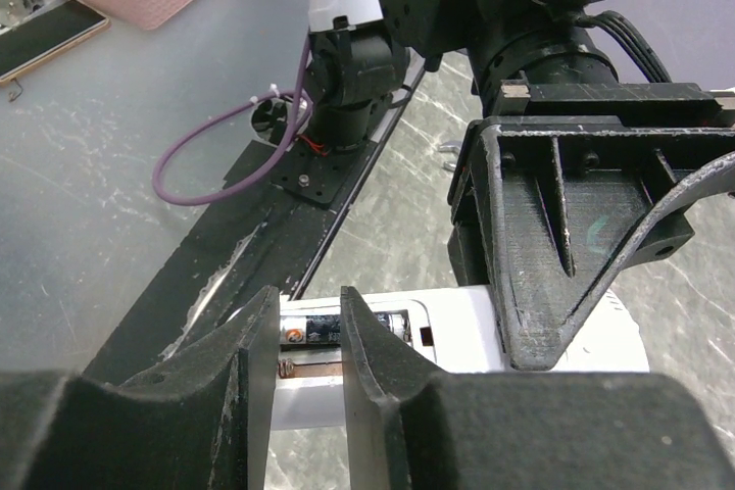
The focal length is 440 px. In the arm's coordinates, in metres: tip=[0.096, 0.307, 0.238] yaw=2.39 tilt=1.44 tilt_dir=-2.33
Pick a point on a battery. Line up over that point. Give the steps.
Battery: at (309, 329)
Going straight down, the gripper lands at: (307, 307)
Gap right in the image ≈ 0.000 m
Gap up in the image ≈ -0.008 m
Image right, in the arm's axes = (cos(yaw), sin(yaw)) = (cos(2.39), sin(2.39)) = (-0.731, 0.683)
Image up, in the arm's axes = (-sin(yaw), cos(yaw)) = (-0.683, -0.731)
Move = gap right × image right + gap up × image up = 0.000 × (-0.731, 0.683) + (-0.008) × (-0.683, -0.731) = (0.005, 0.006) m
Goal = tip + move = (0.096, 0.307) + (0.005, 0.006) = (0.101, 0.313) m
Distance to move = √(0.005² + 0.006²) = 0.008 m
Already lined up (within 0.02 m)? 0.008 < 0.02, so yes
